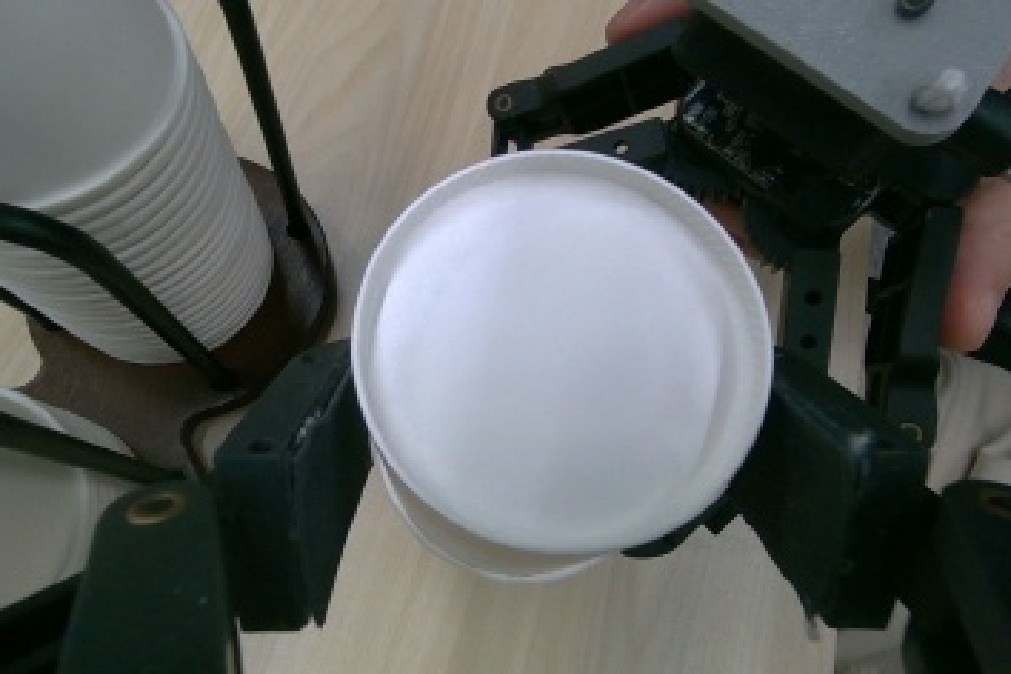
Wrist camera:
Measured side to side, is the white paper cup @ (x=564, y=344) larger than 4 in? (Y/N)
N
